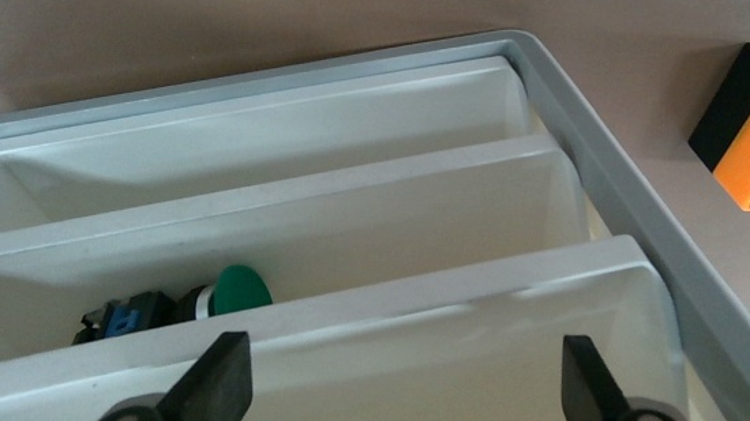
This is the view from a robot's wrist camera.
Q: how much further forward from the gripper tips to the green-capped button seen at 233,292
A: Around 5.0 centimeters.
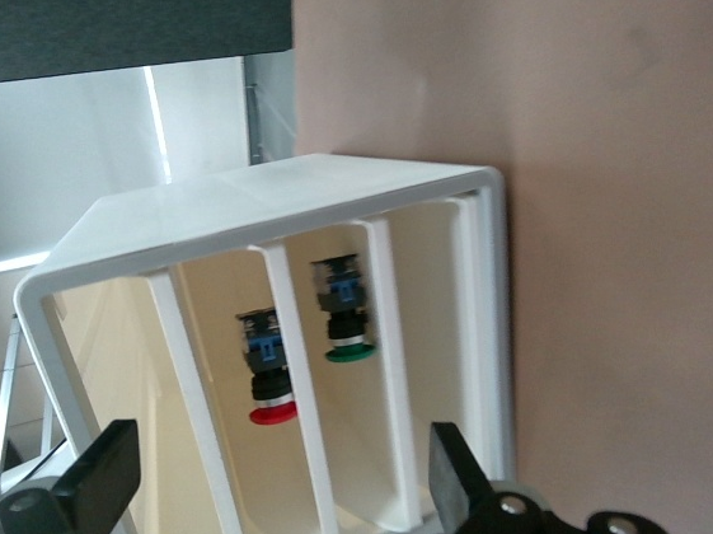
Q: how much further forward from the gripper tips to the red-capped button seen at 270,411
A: Around 17.4 centimeters.
